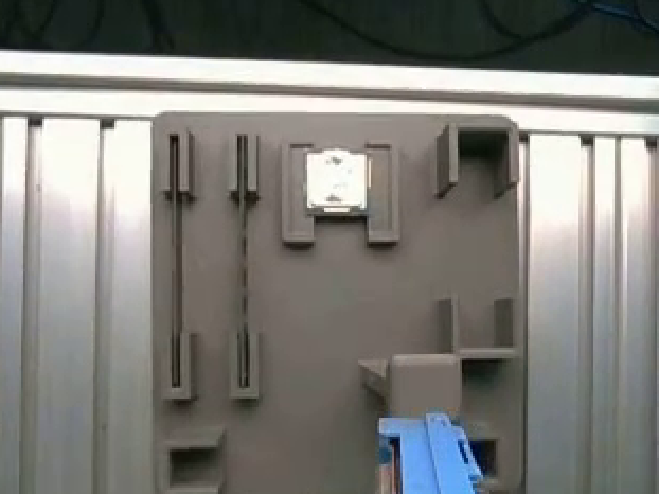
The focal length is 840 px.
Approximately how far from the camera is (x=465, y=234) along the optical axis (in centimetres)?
47.9

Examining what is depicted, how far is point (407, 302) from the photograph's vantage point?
473 mm

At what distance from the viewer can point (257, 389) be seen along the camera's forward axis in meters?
0.45

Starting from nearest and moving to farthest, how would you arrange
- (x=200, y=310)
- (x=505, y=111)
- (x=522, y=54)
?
(x=200, y=310), (x=505, y=111), (x=522, y=54)

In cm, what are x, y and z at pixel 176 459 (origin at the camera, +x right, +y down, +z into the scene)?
(-7.9, 11.1, 43.8)

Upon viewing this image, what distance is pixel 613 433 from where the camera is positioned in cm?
47.7

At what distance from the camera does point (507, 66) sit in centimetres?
136.0

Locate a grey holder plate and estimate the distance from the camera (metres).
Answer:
(329,306), 0.471 metres

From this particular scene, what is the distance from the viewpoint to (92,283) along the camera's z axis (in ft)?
1.57

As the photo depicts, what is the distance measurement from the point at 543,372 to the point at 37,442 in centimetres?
29.0

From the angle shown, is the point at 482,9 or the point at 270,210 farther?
the point at 482,9

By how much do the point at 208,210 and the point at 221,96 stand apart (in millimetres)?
68

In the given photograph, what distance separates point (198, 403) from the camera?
461 millimetres

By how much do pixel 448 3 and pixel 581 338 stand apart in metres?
0.99

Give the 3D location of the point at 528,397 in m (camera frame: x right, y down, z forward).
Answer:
(0.117, 0.088, 0.479)

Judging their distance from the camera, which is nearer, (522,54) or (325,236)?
(325,236)

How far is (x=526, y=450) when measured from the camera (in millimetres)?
476

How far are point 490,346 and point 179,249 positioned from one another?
0.18 meters
